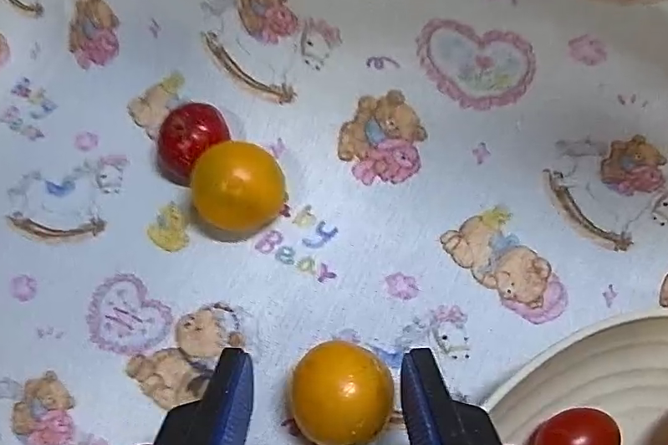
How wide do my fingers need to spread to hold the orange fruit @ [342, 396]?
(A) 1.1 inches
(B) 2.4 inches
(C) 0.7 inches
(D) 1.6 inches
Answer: A
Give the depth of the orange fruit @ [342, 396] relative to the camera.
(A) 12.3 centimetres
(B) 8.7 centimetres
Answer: A
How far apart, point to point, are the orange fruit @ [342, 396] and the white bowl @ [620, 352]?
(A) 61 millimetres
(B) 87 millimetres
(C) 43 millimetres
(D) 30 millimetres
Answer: B
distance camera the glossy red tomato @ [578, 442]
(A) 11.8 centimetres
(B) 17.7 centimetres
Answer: A
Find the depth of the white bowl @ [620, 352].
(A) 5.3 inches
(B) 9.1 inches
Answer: A
